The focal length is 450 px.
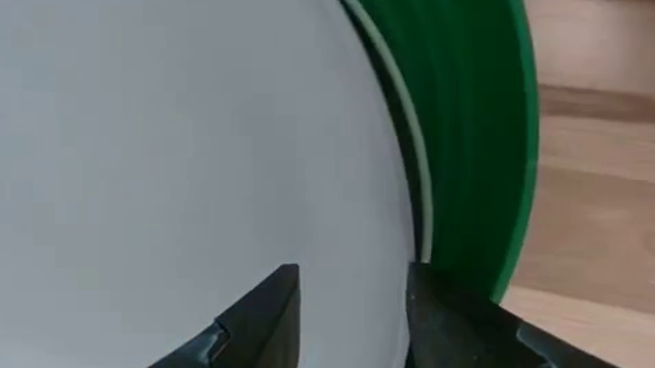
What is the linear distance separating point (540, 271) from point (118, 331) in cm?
16.3

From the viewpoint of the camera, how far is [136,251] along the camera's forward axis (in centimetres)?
17.5

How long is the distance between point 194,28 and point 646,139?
146 millimetres

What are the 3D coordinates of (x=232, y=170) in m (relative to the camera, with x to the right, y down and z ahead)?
(-0.034, -0.005, 0.159)

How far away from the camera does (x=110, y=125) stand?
0.552 ft

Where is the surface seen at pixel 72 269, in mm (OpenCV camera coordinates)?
(-106, 36, 180)

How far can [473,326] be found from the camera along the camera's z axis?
0.073 meters

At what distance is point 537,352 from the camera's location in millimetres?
63

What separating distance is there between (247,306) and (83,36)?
134 mm

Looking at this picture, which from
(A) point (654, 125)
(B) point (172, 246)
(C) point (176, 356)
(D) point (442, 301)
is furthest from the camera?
(B) point (172, 246)

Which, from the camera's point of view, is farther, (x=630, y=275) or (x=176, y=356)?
(x=630, y=275)

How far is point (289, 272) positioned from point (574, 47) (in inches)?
4.37

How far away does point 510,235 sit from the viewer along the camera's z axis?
0.117 metres

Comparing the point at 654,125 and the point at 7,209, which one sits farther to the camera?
the point at 7,209

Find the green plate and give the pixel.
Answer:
[470, 139]

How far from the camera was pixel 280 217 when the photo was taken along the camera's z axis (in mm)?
154

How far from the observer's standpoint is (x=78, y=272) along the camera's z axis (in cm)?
18.0

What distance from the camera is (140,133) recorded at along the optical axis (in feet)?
0.545
